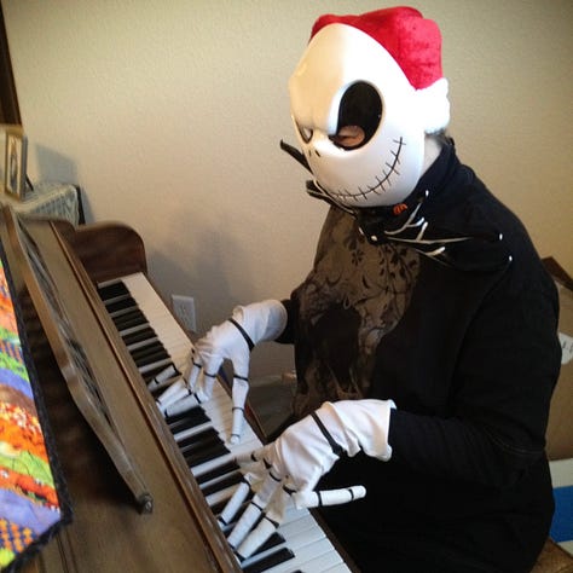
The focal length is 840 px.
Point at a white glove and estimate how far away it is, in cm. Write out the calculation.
Position in the image: (306, 467)
Edge pixels: (229, 536), (391, 400)
Span in pixels = √((391 - 229)² + (536 - 400)²) = 212 px
Physical span ≈ 28.6 cm
Depth = focal length × physical span / span in pixels = 840 × 28.6 / 212 = 113.3 cm
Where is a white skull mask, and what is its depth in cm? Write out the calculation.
Position in the image: (366, 105)
Edge pixels: (328, 25), (386, 204)
Span in pixels = √((386 - 328)² + (204 - 25)²) = 188 px
Physical span ≈ 23.8 cm
Depth = focal length × physical span / span in pixels = 840 × 23.8 / 188 = 106.3 cm
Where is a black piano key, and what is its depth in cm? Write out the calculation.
Position in the image: (216, 472)
Edge pixels: (197, 480), (237, 464)
Span in pixels = √((237 - 197)² + (480 - 464)²) = 43 px
Physical span ≈ 6.4 cm
Depth = focal length × physical span / span in pixels = 840 × 6.4 / 43 = 125.0 cm
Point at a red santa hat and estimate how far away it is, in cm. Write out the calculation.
Position in the image: (406, 53)
Edge pixels: (369, 12), (449, 120)
Span in pixels = √((449 - 369)² + (120 - 12)²) = 134 px
Physical span ≈ 16.8 cm
Depth = focal length × physical span / span in pixels = 840 × 16.8 / 134 = 105.3 cm
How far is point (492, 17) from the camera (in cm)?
156.6
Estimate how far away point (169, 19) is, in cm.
171.1
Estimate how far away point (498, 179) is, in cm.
175.7
